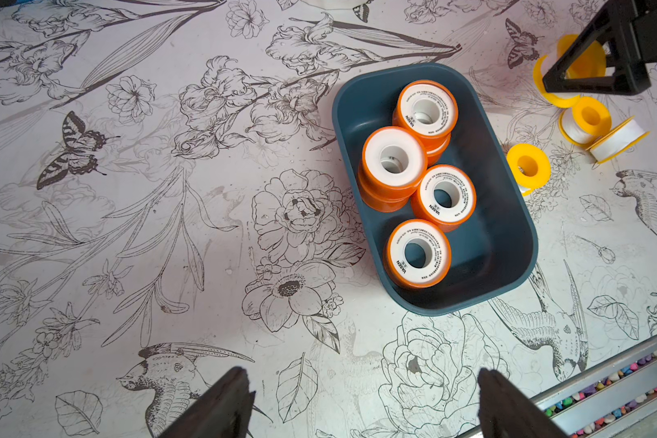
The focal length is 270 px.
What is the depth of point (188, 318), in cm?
27.9
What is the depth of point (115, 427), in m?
0.250
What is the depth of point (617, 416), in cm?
29.5
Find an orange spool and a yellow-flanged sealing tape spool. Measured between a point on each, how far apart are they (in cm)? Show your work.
Orange spool: pixel (426, 108), depth: about 32.3 cm
Yellow-flanged sealing tape spool: pixel (529, 162), depth: about 34.6 cm
Difference across the image: about 14.6 cm
Depth difference = 34.6 - 32.3 = 2.3 cm
Total distance = sqrt(difference across the image^2 + depth difference^2) = sqrt(14.6^2 + 2.3^2) = 14.8 cm
